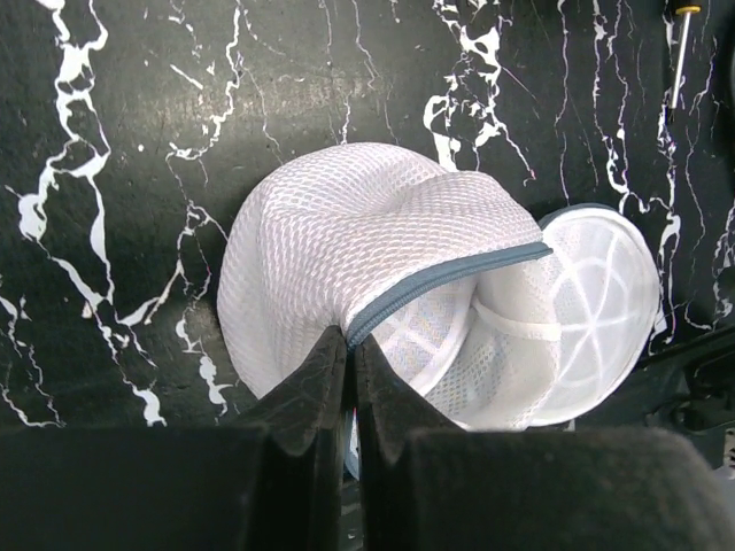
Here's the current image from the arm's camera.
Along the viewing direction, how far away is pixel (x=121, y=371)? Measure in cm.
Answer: 24.8 cm or so.
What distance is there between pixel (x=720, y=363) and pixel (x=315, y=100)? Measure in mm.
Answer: It's about 404 mm.
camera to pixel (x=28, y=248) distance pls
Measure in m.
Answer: Pixel (x=28, y=248) sits about 0.224 m away.
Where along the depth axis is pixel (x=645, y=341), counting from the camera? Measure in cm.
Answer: I'd say 39.5 cm.
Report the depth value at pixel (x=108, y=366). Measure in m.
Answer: 0.245 m.
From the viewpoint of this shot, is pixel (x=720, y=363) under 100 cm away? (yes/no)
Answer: yes
